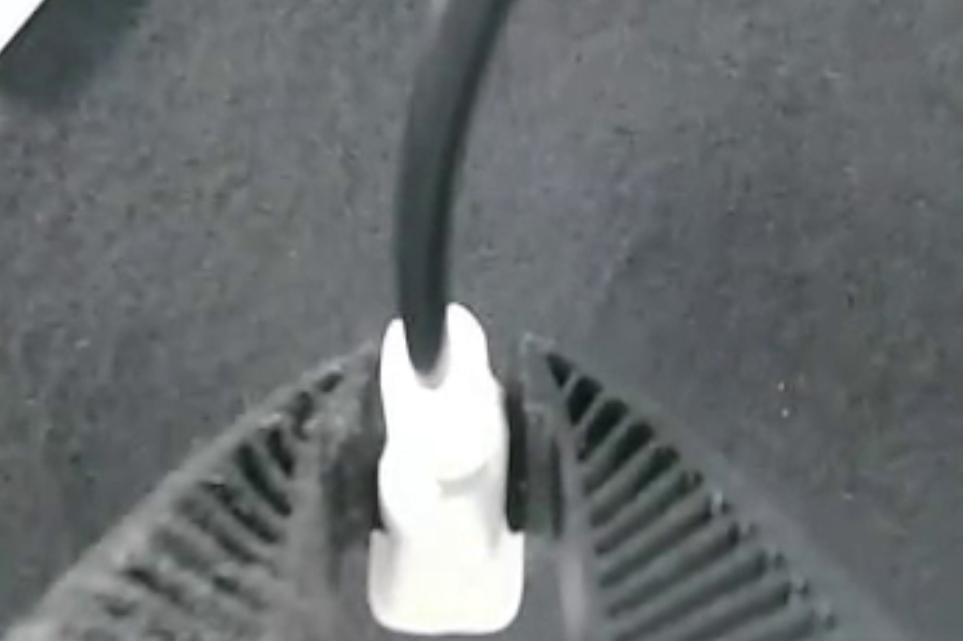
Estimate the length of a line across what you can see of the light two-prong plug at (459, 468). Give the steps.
True size: about 1.2 cm
Endpoints: (379, 468), (505, 468)
Size in the image = 505 - 379 = 126 px
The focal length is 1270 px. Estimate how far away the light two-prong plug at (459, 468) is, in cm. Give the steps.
Distance = focal length * true size / size in the image = 1270 * 1.2 / 126 = 12.1 cm
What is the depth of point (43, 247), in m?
0.182
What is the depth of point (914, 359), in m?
0.180
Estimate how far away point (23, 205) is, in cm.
18.3
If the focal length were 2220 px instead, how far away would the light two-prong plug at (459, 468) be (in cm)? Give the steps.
Distance = focal length * true size / size in the image = 2220 * 1.2 / 126 = 21.1 cm
